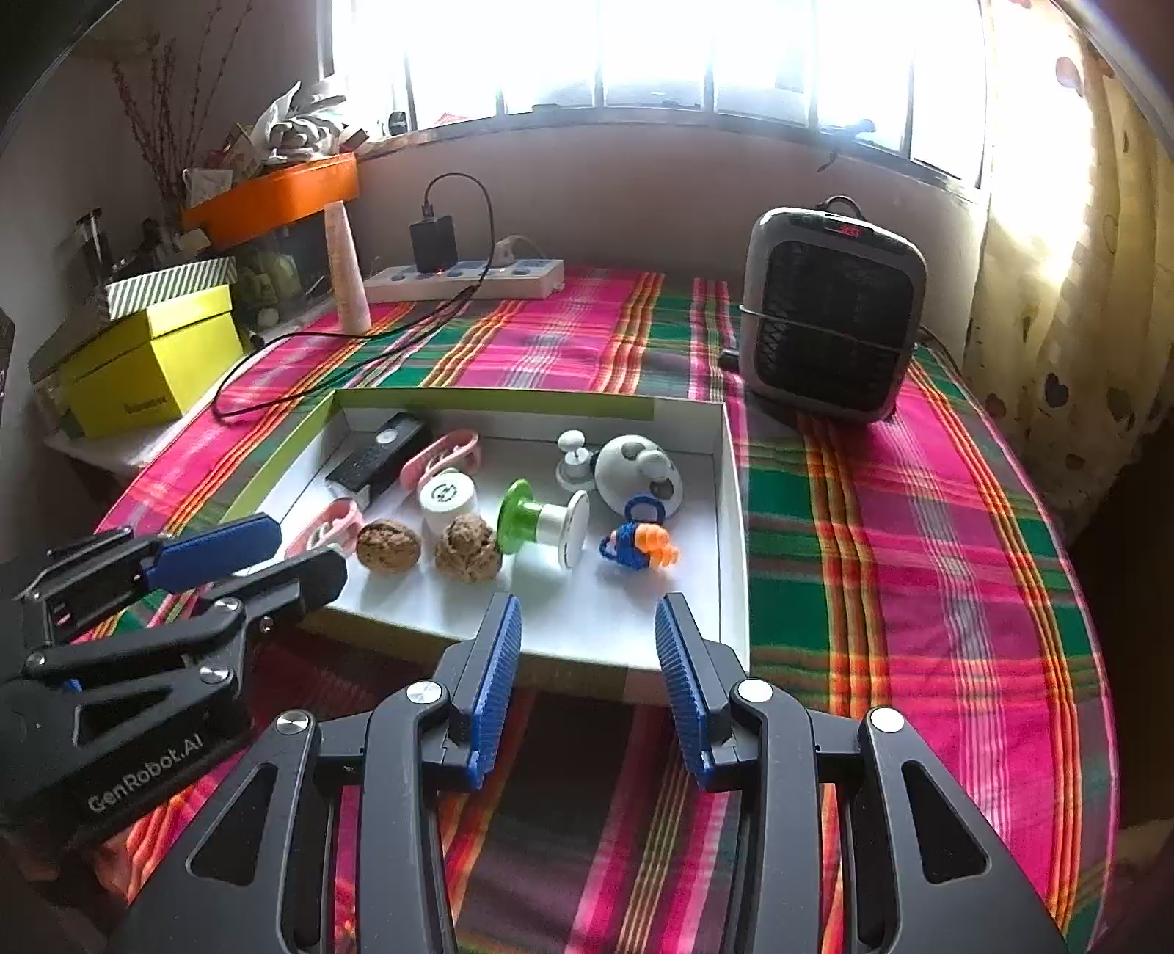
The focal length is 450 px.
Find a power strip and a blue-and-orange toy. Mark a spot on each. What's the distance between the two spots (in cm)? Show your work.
Power strip: at (532, 276), depth ≈ 42.5 cm
Blue-and-orange toy: at (642, 544), depth ≈ 18.0 cm
Offset across the image ≈ 25.5 cm
Depth offset = 42.5 - 18.0 = 24.5 cm
Straight-line distance = sqrt(offset across the image^2 + depth offset^2) = sqrt(25.5^2 + 24.5^2) = 35.4 cm
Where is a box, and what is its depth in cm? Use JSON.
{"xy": [588, 641], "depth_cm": 16.9}
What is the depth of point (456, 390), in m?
0.241
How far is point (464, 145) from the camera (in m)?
0.469
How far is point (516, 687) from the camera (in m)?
0.156
